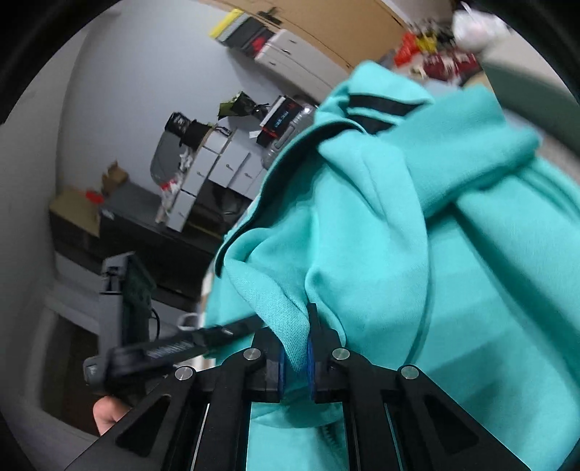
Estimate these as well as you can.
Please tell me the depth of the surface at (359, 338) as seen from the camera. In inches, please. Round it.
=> ~4 inches.
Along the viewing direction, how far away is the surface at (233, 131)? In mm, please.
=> ~1362 millimetres.
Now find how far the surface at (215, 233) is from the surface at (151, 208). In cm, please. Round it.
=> ~67 centimetres.
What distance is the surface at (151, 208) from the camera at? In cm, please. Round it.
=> ~171 centimetres.
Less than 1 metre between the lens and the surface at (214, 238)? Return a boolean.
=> False
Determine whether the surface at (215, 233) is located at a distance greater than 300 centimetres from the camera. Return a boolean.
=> False
